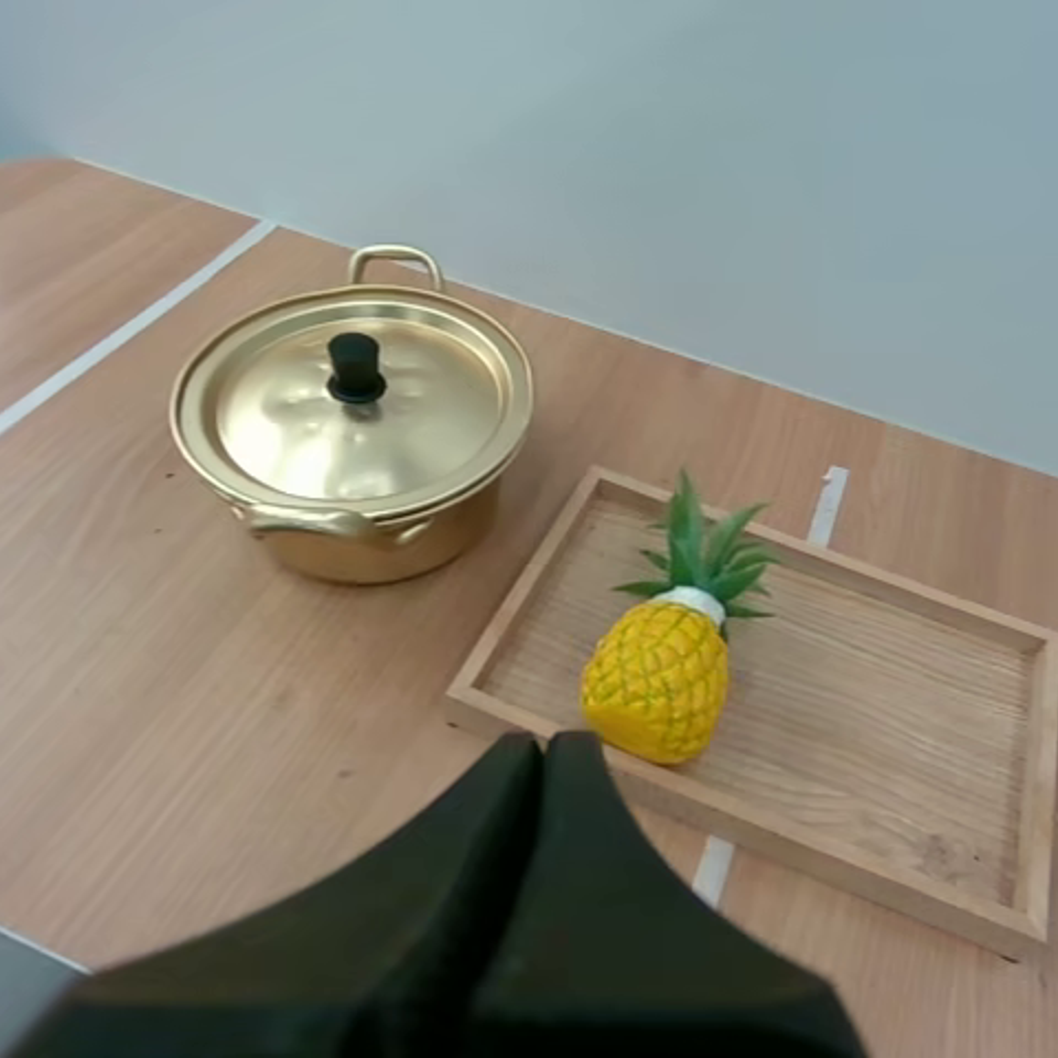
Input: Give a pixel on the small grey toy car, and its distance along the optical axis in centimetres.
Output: Can't see any small grey toy car
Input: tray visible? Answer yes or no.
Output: Yes
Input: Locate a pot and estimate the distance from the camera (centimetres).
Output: x=369, y=545, 37.1 centimetres
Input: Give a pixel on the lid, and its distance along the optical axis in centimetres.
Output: x=437, y=402, 41.7 centimetres
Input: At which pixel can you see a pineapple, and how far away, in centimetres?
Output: x=660, y=673, 34.1 centimetres
